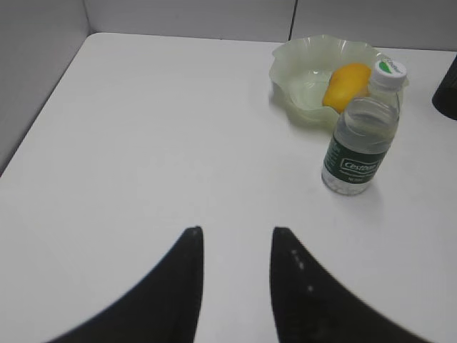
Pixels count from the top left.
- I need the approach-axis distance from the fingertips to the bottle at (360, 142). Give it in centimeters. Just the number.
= 26.1
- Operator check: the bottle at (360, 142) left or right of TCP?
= right
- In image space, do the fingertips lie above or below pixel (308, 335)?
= above
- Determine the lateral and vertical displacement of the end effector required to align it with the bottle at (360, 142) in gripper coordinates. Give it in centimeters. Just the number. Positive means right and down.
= (13.8, 4.4)
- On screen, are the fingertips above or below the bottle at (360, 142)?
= below
